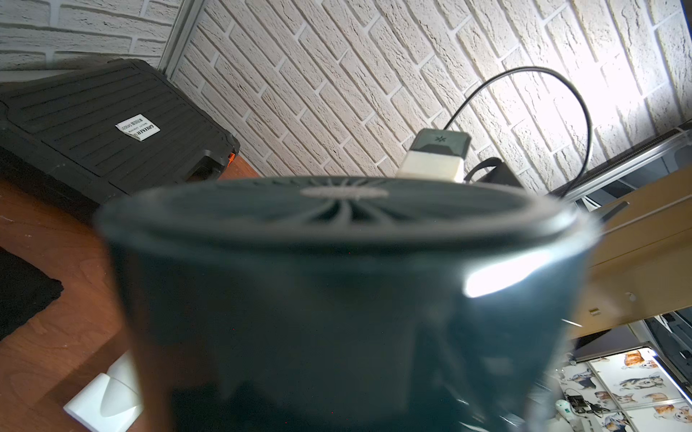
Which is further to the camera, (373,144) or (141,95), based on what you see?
(373,144)

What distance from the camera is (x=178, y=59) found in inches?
26.20

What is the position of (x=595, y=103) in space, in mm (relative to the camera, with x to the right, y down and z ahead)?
(595, -263, 566)

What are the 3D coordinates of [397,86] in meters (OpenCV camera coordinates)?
(0.145, -0.326, 0.619)

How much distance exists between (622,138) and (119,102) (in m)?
1.107

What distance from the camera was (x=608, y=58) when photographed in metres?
0.522

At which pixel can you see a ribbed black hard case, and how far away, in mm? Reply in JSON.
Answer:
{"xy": [94, 131], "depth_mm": 389}

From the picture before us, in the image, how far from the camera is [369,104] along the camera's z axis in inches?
25.65

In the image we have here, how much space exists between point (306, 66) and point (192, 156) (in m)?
0.355

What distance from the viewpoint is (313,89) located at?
657mm

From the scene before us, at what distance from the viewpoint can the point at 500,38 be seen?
1.760ft

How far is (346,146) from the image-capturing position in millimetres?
722

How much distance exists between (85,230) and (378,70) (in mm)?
657

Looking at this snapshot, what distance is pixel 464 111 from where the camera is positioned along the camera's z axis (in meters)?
0.620

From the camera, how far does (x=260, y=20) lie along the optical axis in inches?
23.43

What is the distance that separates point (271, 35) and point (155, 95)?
0.305m

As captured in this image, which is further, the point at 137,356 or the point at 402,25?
the point at 402,25

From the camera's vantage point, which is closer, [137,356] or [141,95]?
[137,356]
